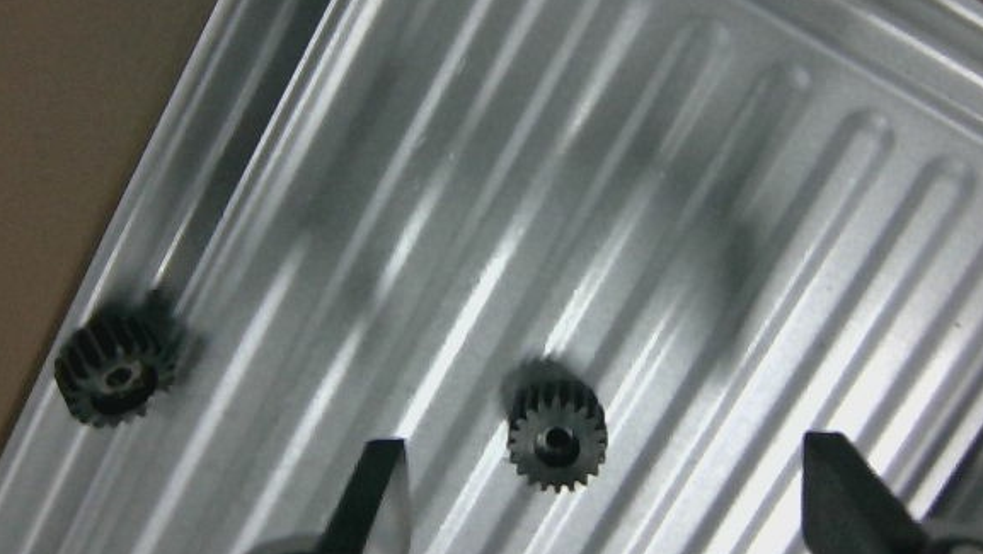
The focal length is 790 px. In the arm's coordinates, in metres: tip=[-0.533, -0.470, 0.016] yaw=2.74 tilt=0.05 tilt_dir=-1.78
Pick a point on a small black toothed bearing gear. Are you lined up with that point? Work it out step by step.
Small black toothed bearing gear: at (554, 428)
Spot straight below the gripper: (599, 450)
Error right in the image ≈ -0.009 m
Error up in the image ≈ 0.004 m
Image right, in the arm's axes = (cos(yaw), sin(yaw)) = (cos(2.74), sin(2.74)) = (-0.920, 0.391)
Image up, in the arm's axes = (-sin(yaw), cos(yaw)) = (-0.391, -0.920)
Move = error right × image right + error up × image up = -0.009 × (-0.920, 0.391) + 0.004 × (-0.391, -0.920) = (0.007, -0.007) m
Goal = tip + move = (-0.533, -0.470) + (0.007, -0.007) = (-0.526, -0.477) m
Distance to move = √(0.007² + (-0.007)²) = 0.010 m
Lined up (within 0.02 m)? 0.010 < 0.02, so yes
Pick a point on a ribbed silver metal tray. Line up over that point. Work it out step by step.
Ribbed silver metal tray: at (677, 113)
Spot straight below the gripper: (599, 450)
Error right in the image ≈ 0.019 m
Error up in the image ≈ 0.071 m
Image right, in the arm's axes = (cos(yaw), sin(yaw)) = (cos(2.74), sin(2.74)) = (-0.920, 0.391)
Image up, in the arm's axes = (-sin(yaw), cos(yaw)) = (-0.391, -0.920)
Move = error right × image right + error up × image up = 0.019 × (-0.920, 0.391) + 0.071 × (-0.391, -0.920) = (-0.045, -0.058) m
Goal = tip + move = (-0.533, -0.470) + (-0.045, -0.058) = (-0.578, -0.528) m
Distance to move = √((-0.045)² + (-0.058)²) = 0.073 m
Lined up already (within 0.02 m)? 0.073 ≥ 0.02, so no
